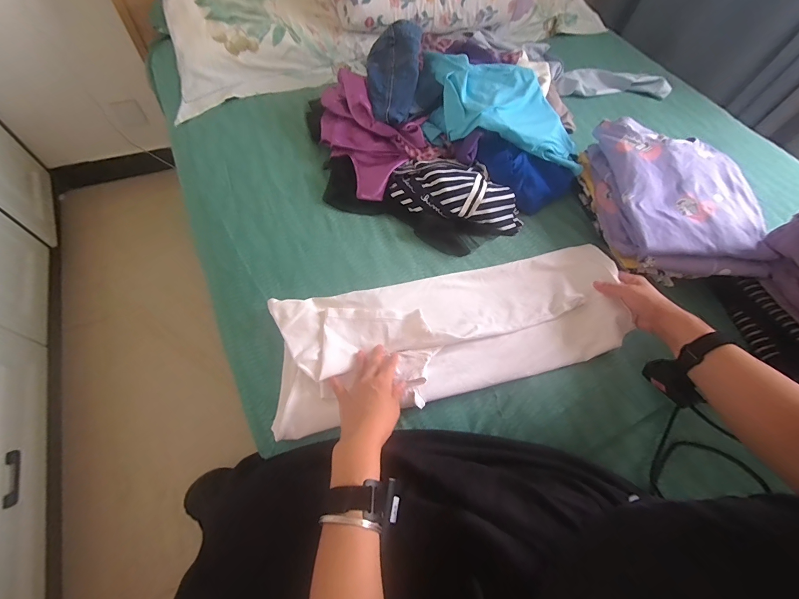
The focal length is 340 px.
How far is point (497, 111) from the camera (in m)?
0.658
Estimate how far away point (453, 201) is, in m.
0.633
